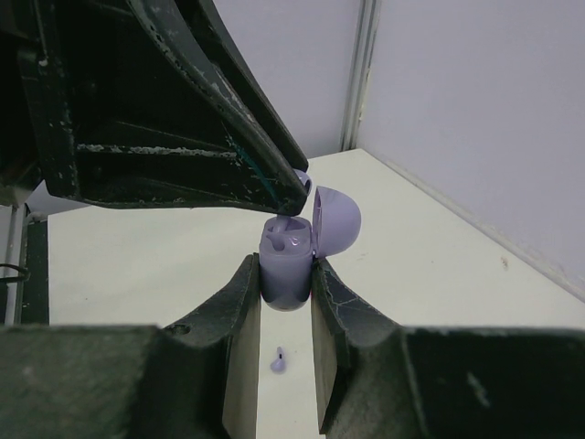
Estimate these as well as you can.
**Question:** delta depth the point at (151, 285) vs the point at (114, 94)?
**Answer:** by 41.5 cm

**Question:** Based on this photo, what's the distance between the point at (546, 224) and the point at (36, 201)?
**Answer:** About 89.0 cm.

**Question:** Please tell me the depth of the point at (36, 201) as seen from the camera.
**Answer:** It's roughly 66.1 cm from the lens.

**Question:** How far off is the point at (66, 395) from whoever took this picture?
**Answer:** The depth is 3.0 cm.

**Question:** What's the depth of the point at (329, 328) in this frame?
**Answer:** Estimated at 8.4 cm.

**Question:** Depth-wise, the point at (88, 186) or the point at (546, 224): which comes first?
**Answer:** The nearer one is the point at (88, 186).

**Question:** Calculate the distance from the point at (151, 285) to the point at (66, 395).
**Answer:** They're about 52.7 cm apart.

**Question:** Find the distance between the point at (114, 94) and the point at (88, 186).
**Answer:** Estimated: 3.1 cm.

